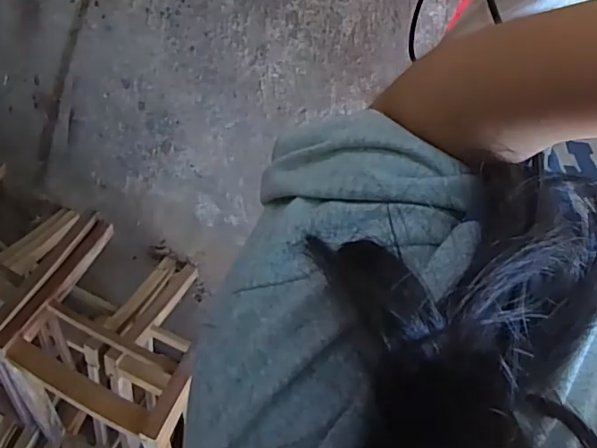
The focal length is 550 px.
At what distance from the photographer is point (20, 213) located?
66.17 inches

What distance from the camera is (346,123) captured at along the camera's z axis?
0.233 metres

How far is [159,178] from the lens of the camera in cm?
138.1

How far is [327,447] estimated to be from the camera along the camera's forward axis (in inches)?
6.33

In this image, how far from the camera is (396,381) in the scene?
17.2 cm

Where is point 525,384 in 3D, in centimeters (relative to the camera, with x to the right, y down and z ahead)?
(7.5, 5.9, 17.5)

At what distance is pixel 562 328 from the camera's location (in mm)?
186

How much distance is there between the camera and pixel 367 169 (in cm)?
22.0

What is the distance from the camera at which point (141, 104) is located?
51.83 inches

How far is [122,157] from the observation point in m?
1.406
